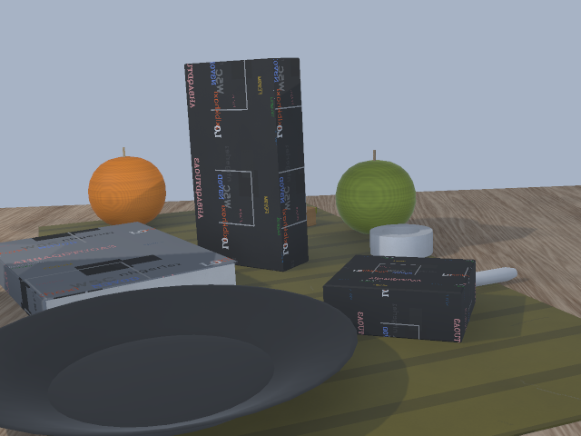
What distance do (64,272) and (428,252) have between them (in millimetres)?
289

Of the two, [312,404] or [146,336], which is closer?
[312,404]

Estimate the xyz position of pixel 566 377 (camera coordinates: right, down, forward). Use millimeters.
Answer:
(137, 79, 358)

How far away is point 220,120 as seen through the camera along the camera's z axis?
58.2 cm

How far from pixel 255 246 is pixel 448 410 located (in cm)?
28.2

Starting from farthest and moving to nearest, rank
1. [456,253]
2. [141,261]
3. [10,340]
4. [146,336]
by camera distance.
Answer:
1. [456,253]
2. [141,261]
3. [146,336]
4. [10,340]

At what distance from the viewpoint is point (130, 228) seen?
0.66 meters

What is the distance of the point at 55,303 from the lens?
0.46 meters

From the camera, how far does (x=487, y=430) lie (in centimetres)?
31.0

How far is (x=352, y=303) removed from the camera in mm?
426

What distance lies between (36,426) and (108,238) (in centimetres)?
33.9

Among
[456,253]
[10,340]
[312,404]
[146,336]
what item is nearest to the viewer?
[312,404]

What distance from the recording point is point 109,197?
2.435 feet

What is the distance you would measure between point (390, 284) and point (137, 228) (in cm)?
30.9

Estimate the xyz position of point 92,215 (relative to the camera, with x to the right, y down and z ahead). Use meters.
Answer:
(-0.238, -0.003, 0.870)

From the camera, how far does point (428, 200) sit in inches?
34.00

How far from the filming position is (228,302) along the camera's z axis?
0.45 metres

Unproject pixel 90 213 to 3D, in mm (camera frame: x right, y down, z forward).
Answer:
(-246, -6, 889)

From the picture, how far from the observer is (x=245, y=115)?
566 millimetres

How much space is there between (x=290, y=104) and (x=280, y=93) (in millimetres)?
17

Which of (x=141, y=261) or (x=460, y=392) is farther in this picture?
(x=141, y=261)

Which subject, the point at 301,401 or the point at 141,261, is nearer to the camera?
the point at 301,401

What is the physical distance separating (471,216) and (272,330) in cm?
40.1
